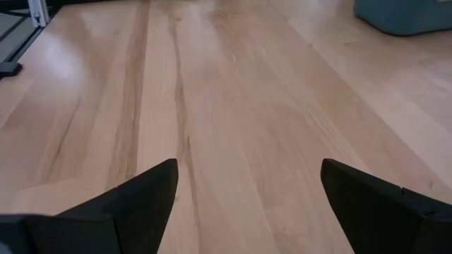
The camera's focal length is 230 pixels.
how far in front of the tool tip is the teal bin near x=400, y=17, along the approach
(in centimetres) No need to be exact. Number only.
25
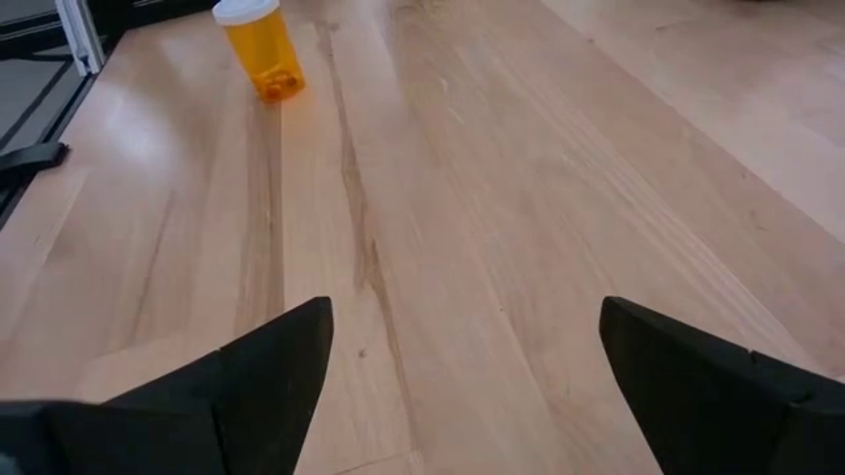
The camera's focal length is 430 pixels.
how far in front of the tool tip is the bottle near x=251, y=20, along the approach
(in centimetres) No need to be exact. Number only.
22
